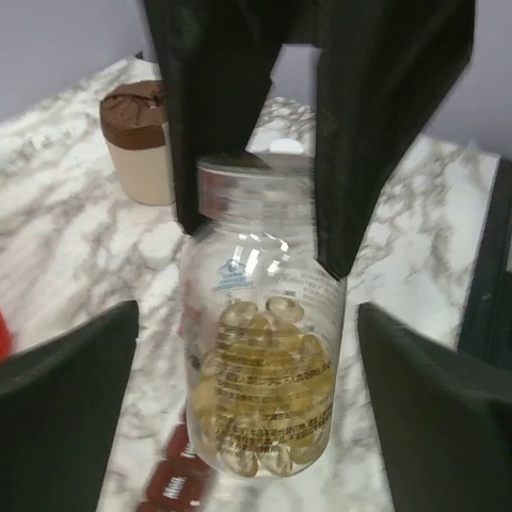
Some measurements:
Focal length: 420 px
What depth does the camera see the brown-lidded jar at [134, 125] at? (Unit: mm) roughly 444 mm
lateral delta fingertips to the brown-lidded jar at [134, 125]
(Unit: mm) left 131 mm
